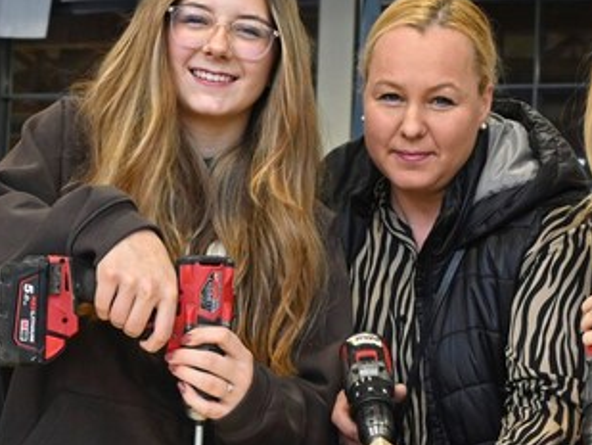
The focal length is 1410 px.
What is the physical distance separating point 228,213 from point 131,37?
11.4 inches

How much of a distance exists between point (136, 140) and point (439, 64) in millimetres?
462

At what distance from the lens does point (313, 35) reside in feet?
30.3

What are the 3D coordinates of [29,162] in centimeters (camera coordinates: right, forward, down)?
(-38, 203, -9)

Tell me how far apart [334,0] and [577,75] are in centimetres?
163

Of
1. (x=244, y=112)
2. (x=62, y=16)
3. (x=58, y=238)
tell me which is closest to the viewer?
(x=58, y=238)

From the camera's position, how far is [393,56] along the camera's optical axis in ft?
6.94

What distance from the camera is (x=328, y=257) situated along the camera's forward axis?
6.77 ft

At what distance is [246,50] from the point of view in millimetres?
2025

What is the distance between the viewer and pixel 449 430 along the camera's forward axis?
2.04m

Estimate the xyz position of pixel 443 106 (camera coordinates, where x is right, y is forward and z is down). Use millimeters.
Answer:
(218, 2101, -170)

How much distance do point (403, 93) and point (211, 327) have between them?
56cm

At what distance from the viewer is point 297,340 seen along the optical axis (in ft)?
6.55

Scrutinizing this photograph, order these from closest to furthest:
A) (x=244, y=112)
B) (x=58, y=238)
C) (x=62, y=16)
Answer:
(x=58, y=238) → (x=244, y=112) → (x=62, y=16)

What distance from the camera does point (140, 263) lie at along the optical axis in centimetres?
168

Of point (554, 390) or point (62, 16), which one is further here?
point (62, 16)

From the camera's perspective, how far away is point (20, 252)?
182cm

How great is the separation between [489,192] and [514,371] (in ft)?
0.98

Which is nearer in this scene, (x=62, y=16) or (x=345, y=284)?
(x=345, y=284)

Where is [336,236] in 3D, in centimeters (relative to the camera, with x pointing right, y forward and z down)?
(6, 219, 2)

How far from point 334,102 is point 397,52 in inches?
272

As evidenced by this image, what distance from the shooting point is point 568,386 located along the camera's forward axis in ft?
6.32

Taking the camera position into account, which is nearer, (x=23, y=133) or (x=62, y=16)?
(x=23, y=133)
